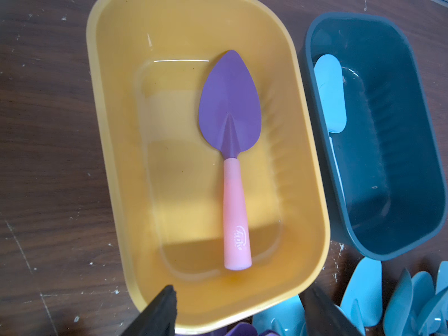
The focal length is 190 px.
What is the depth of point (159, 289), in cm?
15.8
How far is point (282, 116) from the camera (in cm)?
19.3
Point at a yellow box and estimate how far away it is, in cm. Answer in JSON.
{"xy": [110, 145], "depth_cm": 12.9}
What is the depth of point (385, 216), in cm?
27.2
